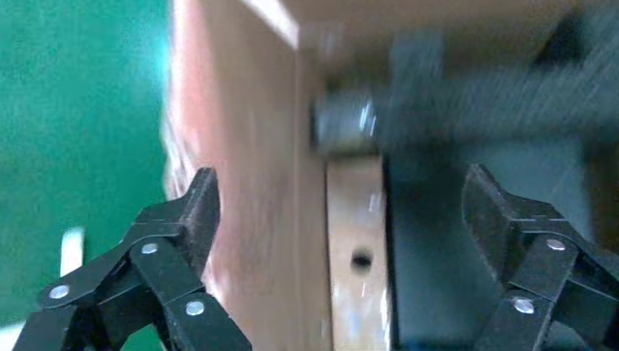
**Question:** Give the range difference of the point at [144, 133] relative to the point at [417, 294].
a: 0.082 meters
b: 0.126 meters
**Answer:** a

